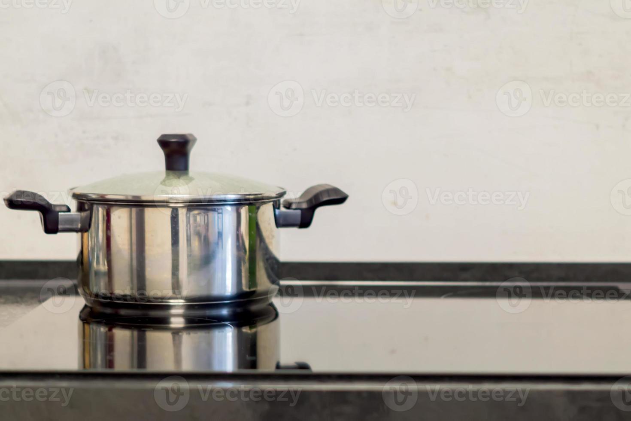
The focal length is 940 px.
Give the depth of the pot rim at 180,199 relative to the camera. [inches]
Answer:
35.2 in
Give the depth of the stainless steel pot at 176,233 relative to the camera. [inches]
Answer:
35.5 in
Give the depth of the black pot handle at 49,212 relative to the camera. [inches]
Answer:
36.9 in
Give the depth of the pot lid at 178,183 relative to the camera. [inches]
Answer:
36.1 in
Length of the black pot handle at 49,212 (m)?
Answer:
0.086 m
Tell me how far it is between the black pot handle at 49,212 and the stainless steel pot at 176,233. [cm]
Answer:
13.9 cm
